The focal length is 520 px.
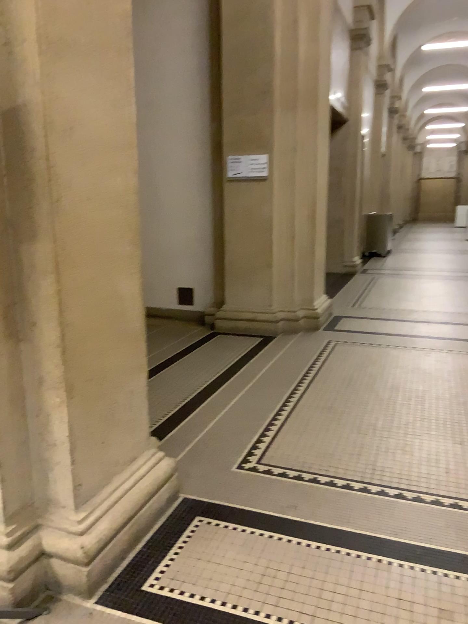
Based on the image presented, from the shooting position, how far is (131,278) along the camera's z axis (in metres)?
2.12

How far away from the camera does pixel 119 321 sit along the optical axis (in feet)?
6.83

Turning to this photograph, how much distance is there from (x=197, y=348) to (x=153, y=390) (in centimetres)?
116

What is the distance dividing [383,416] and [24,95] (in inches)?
106

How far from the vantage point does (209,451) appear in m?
2.90

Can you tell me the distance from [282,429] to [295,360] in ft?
4.60

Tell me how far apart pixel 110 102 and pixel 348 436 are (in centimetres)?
221

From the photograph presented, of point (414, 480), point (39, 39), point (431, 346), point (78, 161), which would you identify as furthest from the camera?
point (431, 346)

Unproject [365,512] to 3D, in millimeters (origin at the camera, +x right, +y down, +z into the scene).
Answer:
(585, 903, 2328)

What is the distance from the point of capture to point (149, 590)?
187cm

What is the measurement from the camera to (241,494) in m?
2.46

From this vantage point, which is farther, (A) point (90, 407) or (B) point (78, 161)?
(A) point (90, 407)

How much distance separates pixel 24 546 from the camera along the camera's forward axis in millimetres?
1828

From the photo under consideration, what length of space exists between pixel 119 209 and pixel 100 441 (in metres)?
0.89

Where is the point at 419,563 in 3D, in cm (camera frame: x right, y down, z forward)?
(71, 97, 200)

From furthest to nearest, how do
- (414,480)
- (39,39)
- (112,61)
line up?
(414,480), (112,61), (39,39)

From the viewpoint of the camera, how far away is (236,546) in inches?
83.0

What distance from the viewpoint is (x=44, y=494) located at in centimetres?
192

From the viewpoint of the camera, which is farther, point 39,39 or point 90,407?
point 90,407

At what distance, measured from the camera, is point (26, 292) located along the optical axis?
1.74m

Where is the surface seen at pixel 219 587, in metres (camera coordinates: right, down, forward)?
(-0.06, 1.00, 1.88)

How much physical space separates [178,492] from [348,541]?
2.69ft

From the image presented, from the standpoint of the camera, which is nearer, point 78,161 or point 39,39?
point 39,39
